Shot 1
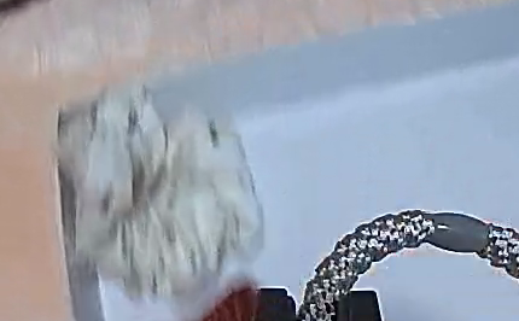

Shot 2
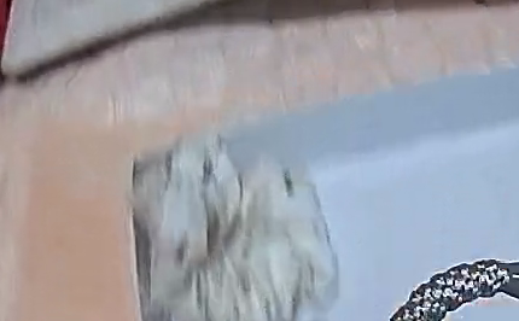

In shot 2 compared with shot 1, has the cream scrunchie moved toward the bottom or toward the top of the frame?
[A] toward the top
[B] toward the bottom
[B]
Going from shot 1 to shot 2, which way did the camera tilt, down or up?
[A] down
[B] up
[B]
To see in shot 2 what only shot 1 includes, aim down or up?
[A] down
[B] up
[A]
